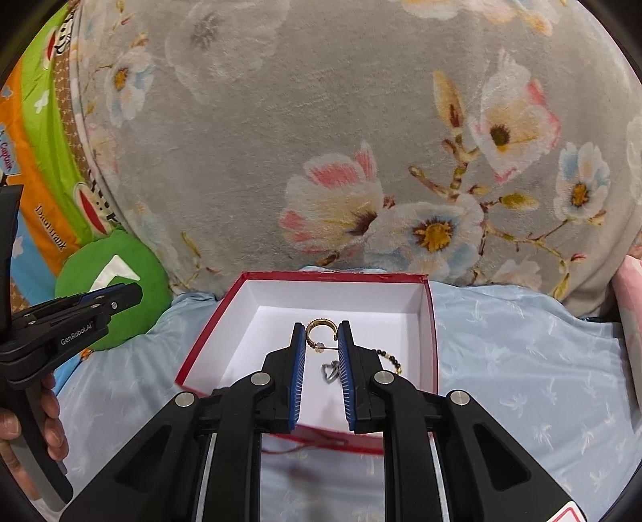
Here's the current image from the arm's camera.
(1) Guess how far the surface at <229, 324> is from the lens. Answer in centimetres. Round it. Leave out the unit.
Solution: 40
(2) Guess how far the surface at <214, 298> is from the lens. Answer in centimetres. Round it. Leave out the unit.
Solution: 58
(3) Guess how far the surface at <299, 252> is from the lens. Answer in centimetres. Round it. Leave out the unit.
Solution: 45
(4) Guess how far the surface at <473, 103> is from the lens. Answer in centimetres. Round it. Leave out the unit.
Solution: 23
